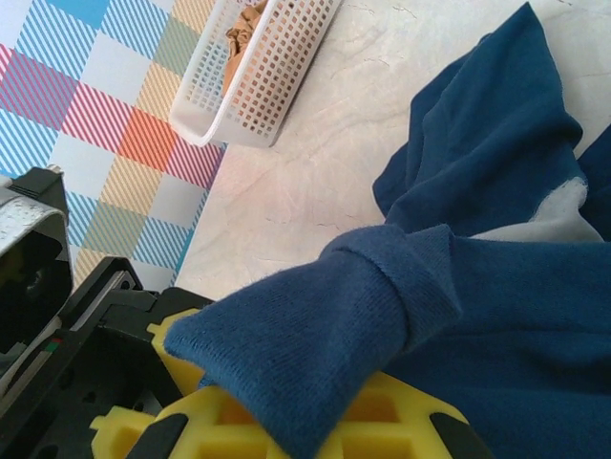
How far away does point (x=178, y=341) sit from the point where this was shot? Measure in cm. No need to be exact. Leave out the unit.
7
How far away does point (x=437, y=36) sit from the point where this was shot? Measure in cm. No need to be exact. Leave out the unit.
36
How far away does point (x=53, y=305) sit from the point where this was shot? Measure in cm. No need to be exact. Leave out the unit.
13
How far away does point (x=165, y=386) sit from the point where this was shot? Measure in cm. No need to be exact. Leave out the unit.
15
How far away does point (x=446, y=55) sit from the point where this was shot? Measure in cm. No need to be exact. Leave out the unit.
35
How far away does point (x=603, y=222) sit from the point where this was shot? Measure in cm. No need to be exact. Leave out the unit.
20
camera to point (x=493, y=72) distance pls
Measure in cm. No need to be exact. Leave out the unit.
25
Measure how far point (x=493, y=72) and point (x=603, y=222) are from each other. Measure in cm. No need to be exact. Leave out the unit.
12
